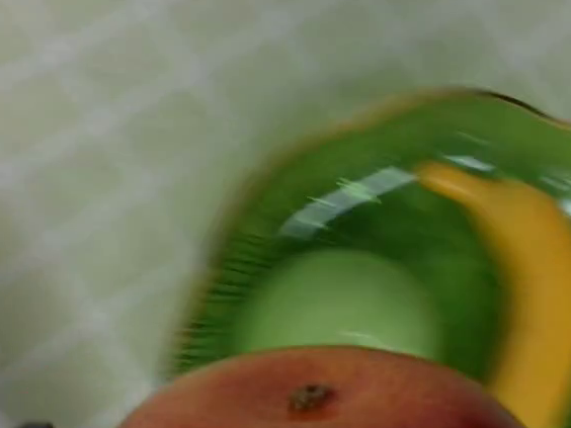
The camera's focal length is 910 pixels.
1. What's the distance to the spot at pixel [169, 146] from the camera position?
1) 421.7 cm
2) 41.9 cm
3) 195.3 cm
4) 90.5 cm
2
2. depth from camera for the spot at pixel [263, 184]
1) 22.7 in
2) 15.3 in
2
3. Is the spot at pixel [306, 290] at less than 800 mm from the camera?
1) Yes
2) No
1
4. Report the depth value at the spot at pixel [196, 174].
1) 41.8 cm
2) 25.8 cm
1
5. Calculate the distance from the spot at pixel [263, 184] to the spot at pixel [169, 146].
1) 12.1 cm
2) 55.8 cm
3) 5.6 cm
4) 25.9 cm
3
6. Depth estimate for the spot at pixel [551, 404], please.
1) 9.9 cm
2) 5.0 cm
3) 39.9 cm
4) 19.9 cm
3
